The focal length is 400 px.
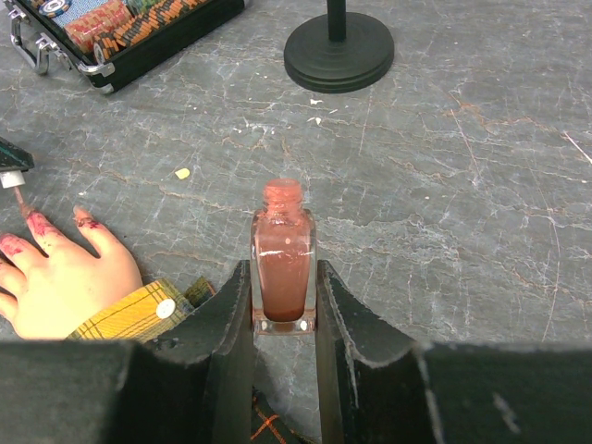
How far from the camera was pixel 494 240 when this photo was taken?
0.283 metres

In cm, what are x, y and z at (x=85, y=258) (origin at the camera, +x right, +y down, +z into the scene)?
(-15.0, 2.6, 28.2)

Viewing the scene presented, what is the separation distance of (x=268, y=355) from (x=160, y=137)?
0.767 feet

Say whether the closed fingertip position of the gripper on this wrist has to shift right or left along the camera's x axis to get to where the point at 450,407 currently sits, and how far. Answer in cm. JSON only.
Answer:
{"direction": "right", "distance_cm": 1.6}

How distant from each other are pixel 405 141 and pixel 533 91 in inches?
4.95

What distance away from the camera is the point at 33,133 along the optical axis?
40.6cm

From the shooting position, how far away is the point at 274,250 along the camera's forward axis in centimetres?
11.8

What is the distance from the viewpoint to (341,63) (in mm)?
376

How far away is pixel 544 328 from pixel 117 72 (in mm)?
433

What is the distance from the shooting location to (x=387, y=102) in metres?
0.366

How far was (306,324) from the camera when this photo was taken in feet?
0.401

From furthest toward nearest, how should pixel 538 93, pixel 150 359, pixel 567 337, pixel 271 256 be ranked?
pixel 538 93 > pixel 567 337 > pixel 271 256 > pixel 150 359

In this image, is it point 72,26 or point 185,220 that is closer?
point 185,220

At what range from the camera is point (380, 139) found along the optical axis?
1.129 feet

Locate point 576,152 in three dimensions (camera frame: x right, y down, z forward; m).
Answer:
(0.220, -0.055, 0.313)

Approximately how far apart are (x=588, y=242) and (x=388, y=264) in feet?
0.449

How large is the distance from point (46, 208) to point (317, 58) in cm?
28.4

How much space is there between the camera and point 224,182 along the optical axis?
13.41 inches

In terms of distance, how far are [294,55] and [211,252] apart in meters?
0.215

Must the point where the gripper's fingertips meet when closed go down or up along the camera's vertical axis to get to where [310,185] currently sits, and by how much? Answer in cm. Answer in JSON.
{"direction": "up", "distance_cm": 4.7}

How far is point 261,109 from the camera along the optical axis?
38.2 cm

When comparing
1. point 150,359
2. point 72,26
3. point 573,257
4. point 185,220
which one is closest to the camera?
point 150,359

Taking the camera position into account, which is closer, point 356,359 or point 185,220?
point 356,359

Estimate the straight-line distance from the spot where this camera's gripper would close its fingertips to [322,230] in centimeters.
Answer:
15.7

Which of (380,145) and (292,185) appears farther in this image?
(380,145)

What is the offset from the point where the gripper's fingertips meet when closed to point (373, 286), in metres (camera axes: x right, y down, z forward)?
(0.057, 0.027, 0.127)

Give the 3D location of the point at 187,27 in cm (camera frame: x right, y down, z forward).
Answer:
(-11.8, -21.2, 43.1)
